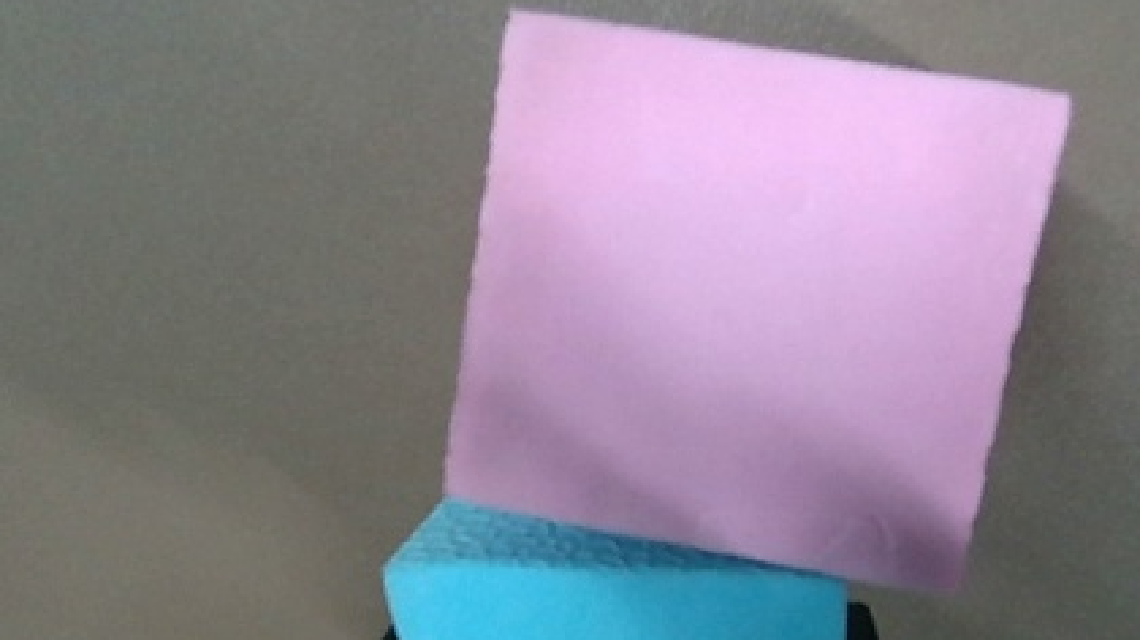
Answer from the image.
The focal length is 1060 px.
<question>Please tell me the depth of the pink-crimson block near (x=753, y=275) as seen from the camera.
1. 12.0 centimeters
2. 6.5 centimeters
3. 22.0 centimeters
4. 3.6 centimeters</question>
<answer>1</answer>
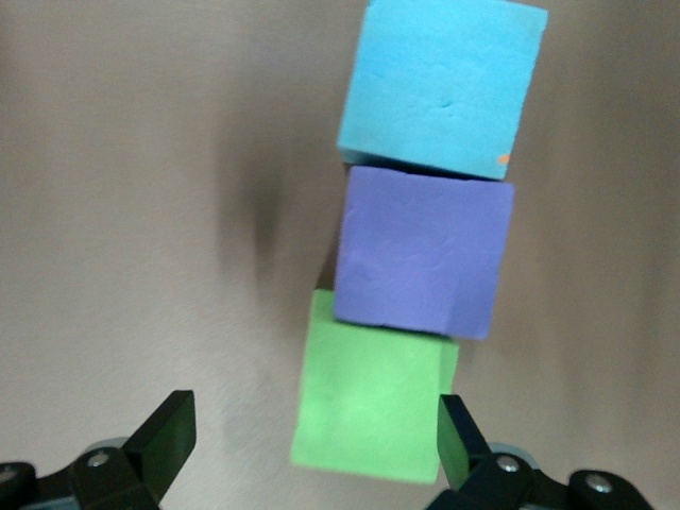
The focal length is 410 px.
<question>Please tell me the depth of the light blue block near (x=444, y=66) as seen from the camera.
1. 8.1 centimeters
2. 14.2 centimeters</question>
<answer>2</answer>
